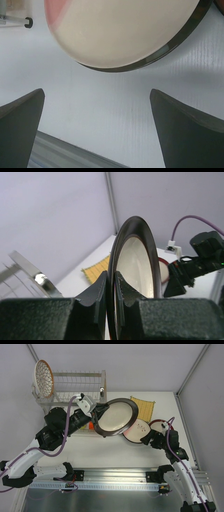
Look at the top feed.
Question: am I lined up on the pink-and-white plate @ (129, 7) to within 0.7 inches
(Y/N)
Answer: N.

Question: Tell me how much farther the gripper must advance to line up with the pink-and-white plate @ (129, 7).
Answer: Approx. 10.2 centimeters.

